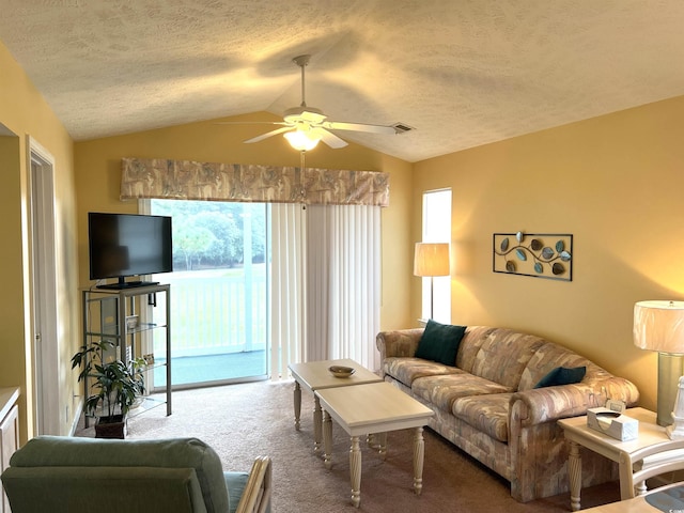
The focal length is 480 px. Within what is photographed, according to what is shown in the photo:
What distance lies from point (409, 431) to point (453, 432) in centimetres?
51

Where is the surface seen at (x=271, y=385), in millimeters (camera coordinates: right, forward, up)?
(-758, 5238, -1394)

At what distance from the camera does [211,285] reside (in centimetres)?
636

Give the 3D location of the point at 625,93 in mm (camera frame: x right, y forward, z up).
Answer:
(1792, 3055, 1029)

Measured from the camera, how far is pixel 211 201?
4887 mm

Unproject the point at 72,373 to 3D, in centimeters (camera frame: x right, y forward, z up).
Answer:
(-222, 397, -96)

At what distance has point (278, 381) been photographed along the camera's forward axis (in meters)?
5.36

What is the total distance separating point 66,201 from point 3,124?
1.97 m

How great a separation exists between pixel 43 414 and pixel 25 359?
3.72 ft

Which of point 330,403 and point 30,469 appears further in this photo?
point 330,403

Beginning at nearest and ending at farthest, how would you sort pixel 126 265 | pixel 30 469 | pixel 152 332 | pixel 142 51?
pixel 30 469
pixel 142 51
pixel 126 265
pixel 152 332

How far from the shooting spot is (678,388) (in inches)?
106

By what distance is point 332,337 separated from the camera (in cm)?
548

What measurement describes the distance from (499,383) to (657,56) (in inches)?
99.1

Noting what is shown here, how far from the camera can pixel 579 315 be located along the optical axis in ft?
11.8

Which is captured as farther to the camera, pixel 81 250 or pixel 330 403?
pixel 81 250

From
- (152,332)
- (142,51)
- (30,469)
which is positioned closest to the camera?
(30,469)

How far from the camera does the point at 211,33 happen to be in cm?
256

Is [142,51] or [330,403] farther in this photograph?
[330,403]

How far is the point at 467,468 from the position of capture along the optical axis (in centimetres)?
340

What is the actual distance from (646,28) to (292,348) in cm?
421

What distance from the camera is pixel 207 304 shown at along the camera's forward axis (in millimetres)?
6355

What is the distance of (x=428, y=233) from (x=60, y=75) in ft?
13.2
